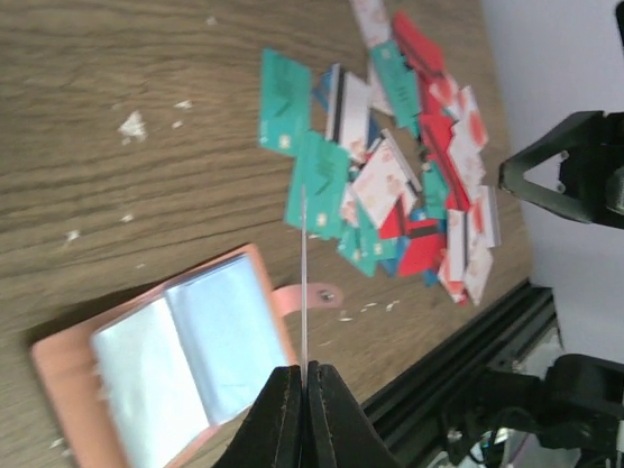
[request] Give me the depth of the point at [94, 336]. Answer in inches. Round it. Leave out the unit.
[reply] 9
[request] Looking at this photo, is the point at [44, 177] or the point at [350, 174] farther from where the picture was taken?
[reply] point at [350, 174]
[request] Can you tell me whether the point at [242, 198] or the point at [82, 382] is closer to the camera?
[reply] point at [82, 382]
